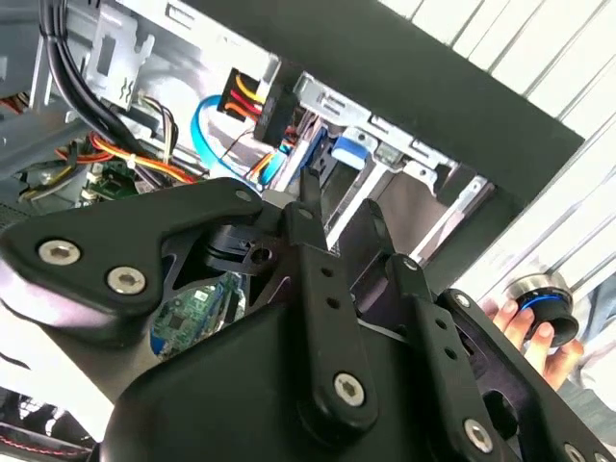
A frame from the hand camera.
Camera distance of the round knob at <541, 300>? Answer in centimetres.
Roughly 39.4 centimetres.

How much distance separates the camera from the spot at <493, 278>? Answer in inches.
It's roughly 16.4 inches from the lens.

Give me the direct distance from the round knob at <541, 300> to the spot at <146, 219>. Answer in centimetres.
About 42.4 centimetres, straight-line.

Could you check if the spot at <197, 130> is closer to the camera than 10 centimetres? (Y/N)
N.

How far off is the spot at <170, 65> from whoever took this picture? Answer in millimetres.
It's roughly 317 millimetres from the lens.

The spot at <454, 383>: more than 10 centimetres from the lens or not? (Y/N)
N.

